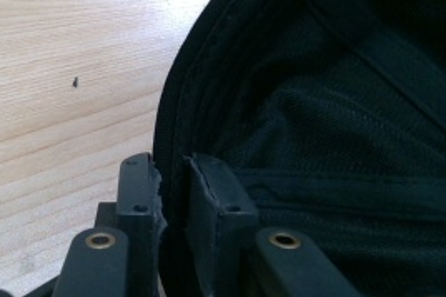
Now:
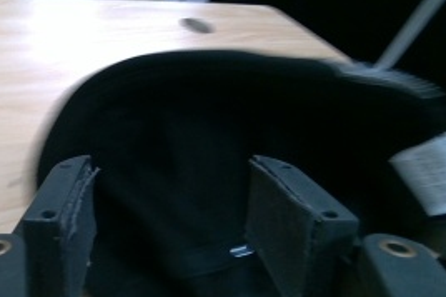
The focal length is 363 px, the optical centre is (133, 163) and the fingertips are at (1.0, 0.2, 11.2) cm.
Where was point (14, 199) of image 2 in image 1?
[82, 103]
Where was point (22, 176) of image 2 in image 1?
[90, 72]
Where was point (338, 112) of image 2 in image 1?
out of view
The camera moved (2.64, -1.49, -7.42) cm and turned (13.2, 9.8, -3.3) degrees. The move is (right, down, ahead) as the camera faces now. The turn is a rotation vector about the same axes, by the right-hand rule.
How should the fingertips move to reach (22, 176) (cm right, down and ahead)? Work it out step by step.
Same point in image 1: (90, 72)
Lens distortion: small
Without the rotation = (90, 72) rotated by (-13.2, -9.8, 3.3) degrees = (30, 152)
Disparity in y = 152 - 176 = -24 px
Pixels from centre = 152 - 163 = -11 px
Depth = (focal length · move down - pixels from centre · move ahead) / disparity = (363 · (-1.49) - (-11) · (-7.42)) / (-24) = (-540.87 - 81.62) / (-24) = -622.49 / (-24) = 25.9 cm
Right of the camera = (x - centre x) · depth / focal length = (22 - 133) · 25.9 / 363 = -7.9 cm
Down from the camera = (y - centre y) · depth / focal length = (176 - 163) · 25.9 / 363 = 0.9 cm
Offset = (right, down, depth) - fingertips = (-7.9, 0.9, 25.9) - (1.0, 0.2, 11.2) = (-8.9, 0.7, 14.7) cm
Between the fingers? no
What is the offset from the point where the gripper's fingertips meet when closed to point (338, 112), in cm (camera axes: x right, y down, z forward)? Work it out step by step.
Same point in image 1: out of view, so can't triangulate
Estimated depth ≈ 16.7 cm
Right of the camera = (x - centre x) · depth / focal length = (338 - 133) · 16.7 / 363 = 9.4 cm
Down from the camera = (y - centre y) · depth / focal length = (112 - 163) · 16.7 / 363 = -2.3 cm
Offset = (right, down, depth) - fingertips = (9.4, -2.3, 16.7) - (1.0, 0.2, 11.2) = (8.4, -2.5, 5.5) cm
Between the fingers? no
